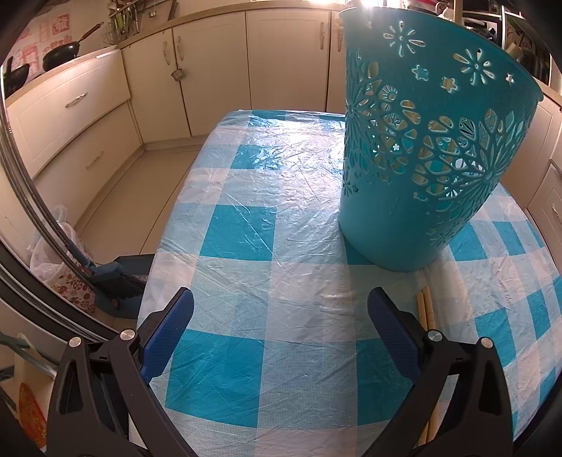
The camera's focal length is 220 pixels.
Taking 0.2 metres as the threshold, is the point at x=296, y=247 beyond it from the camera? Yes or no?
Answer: No
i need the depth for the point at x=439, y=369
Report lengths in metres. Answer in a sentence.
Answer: The distance between the lens and the point at x=439, y=369 is 0.045 metres.
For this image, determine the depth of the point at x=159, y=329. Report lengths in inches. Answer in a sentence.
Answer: The point at x=159, y=329 lies at roughly 2.8 inches from the camera.
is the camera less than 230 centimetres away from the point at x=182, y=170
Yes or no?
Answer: Yes
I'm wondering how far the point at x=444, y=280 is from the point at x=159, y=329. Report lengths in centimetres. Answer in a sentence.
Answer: A string stretched from the point at x=159, y=329 to the point at x=444, y=280 would measure 19.5 centimetres.
